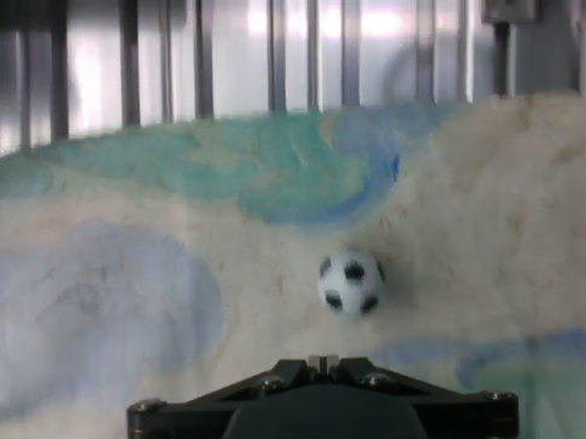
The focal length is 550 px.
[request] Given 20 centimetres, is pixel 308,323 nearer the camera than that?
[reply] No.
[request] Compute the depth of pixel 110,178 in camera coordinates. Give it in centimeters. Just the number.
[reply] 29
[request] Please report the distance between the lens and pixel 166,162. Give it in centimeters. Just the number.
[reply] 29
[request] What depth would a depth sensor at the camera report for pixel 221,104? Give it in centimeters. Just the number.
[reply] 29
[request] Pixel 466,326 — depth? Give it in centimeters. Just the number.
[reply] 27
